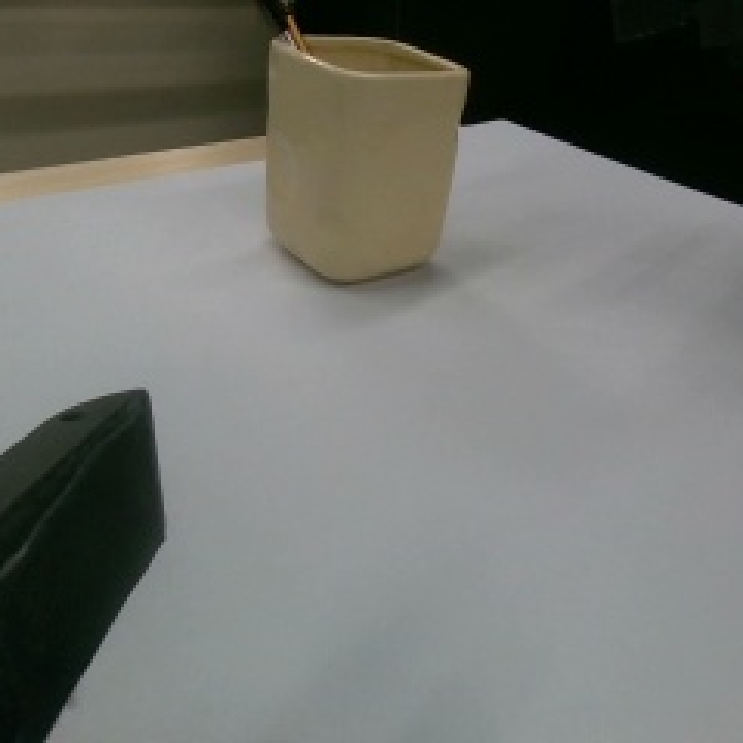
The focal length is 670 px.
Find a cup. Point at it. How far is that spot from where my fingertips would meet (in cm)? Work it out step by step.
Where the fingertips would meet: pixel (457, 416), depth ~ 11.4 cm
Cup: pixel (363, 97), depth ~ 30.4 cm
Ahead = object depth - fingertip depth = 30.4 - 11.4 = 19.0 cm
Right of the fingertips ~ -2.6 cm
Down from the fingertips ~ -13.2 cm
Distance = sqrt(ahead**2 + right**2 + down**2) = sqrt(19.0**2 + (-2.6)**2 + (-13.2)**2) = 23.3 cm
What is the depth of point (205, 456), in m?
0.247
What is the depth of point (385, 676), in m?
0.186
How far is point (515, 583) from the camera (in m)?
0.219
